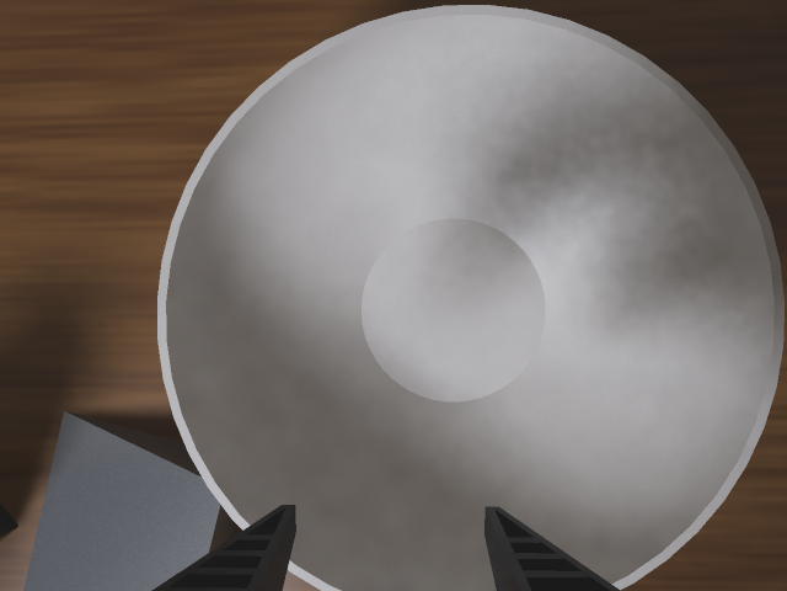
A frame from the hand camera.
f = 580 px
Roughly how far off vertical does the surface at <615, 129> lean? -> 40°.
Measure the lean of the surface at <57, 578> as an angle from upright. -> 70°.
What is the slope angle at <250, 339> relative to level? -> 43°.
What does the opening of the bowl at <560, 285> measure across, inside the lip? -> 18 centimeters.
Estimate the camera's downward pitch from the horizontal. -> 86°.
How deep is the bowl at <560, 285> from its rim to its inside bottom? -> 6 centimeters.
